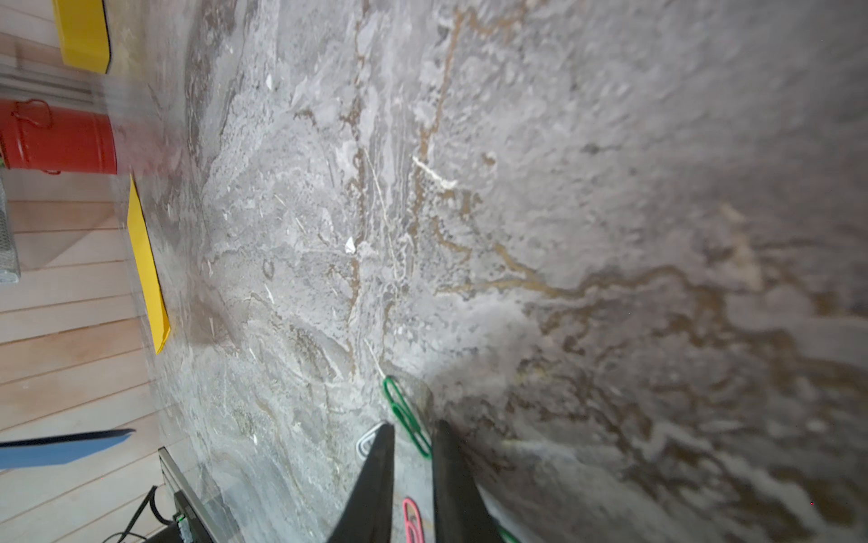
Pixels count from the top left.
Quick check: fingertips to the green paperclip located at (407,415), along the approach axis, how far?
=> Around 0.4 inches
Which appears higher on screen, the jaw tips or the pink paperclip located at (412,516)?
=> The jaw tips
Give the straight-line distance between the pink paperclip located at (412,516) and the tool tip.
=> Around 1.6 inches
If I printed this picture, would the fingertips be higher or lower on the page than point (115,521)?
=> Higher
